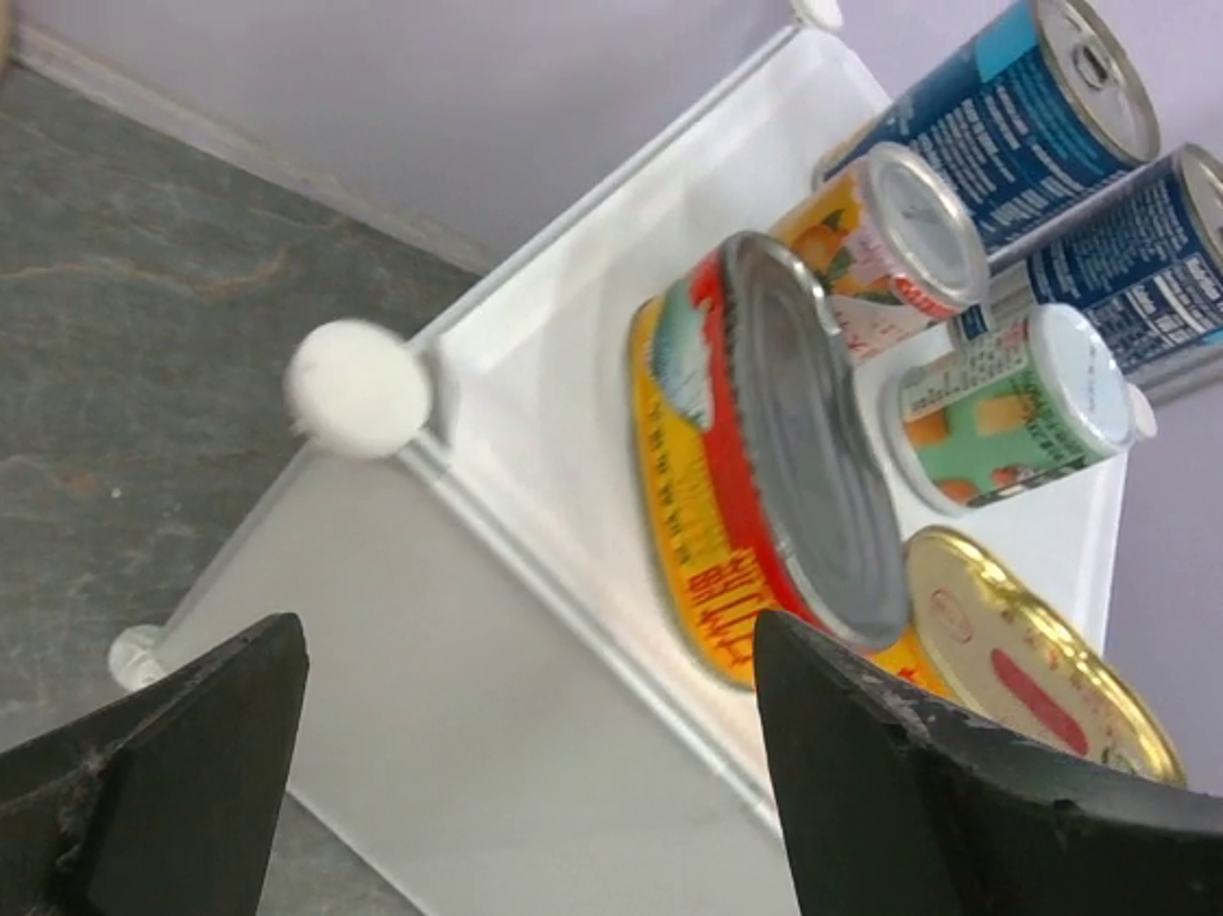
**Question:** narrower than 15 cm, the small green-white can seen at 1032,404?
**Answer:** yes

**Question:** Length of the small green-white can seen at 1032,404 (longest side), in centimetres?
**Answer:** Estimated 9 cm.

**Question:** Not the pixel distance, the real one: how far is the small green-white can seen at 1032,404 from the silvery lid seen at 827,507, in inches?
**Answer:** I'd say 5 in.

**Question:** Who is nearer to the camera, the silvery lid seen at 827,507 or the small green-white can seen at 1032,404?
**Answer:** The silvery lid is nearer.

